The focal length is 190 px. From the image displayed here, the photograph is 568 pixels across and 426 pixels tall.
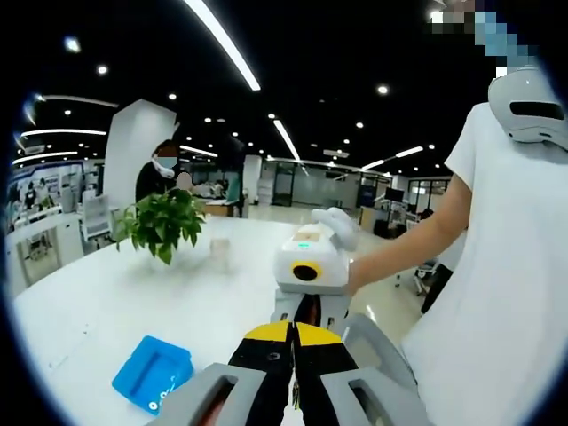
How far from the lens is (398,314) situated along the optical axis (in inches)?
66.22

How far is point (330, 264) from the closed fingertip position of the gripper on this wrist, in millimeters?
61

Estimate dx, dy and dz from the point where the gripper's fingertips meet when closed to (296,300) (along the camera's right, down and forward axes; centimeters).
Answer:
(-0.1, 1.7, 7.7)

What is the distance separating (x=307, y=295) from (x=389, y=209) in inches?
216.07

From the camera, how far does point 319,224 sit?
0.623ft

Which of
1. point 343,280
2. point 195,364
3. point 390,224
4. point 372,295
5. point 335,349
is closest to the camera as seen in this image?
point 335,349

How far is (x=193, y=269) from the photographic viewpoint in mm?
691

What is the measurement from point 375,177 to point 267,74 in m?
4.747

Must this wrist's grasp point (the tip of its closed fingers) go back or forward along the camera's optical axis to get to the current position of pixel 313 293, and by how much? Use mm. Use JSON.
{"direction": "forward", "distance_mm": 74}

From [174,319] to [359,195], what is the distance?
237.89 inches

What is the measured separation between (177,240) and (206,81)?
288.9 cm

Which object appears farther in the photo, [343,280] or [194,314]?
[194,314]

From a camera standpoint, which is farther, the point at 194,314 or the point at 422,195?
the point at 422,195

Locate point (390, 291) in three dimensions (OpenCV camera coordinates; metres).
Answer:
(1.261, 0.805, 2.164)

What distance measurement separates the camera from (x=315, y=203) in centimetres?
583.2

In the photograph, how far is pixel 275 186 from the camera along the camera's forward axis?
5.753 meters

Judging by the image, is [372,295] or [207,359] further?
[372,295]

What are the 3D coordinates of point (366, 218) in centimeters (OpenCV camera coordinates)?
(213.1, -35.6, 532.0)

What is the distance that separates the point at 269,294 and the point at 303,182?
5.384m

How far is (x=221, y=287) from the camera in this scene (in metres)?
0.603

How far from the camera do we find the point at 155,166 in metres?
1.174

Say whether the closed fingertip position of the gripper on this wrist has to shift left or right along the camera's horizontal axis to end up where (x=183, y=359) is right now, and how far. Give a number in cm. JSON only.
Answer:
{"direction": "left", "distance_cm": 21.6}

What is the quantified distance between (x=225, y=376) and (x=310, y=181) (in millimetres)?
5878

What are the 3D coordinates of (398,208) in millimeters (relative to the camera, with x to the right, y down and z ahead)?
(3028, -657, 4834)

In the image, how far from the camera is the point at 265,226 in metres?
1.518

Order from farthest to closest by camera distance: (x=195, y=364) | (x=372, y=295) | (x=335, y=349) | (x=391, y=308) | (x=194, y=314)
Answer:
(x=372, y=295) > (x=391, y=308) > (x=194, y=314) > (x=195, y=364) > (x=335, y=349)

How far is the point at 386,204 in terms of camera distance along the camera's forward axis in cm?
513.6
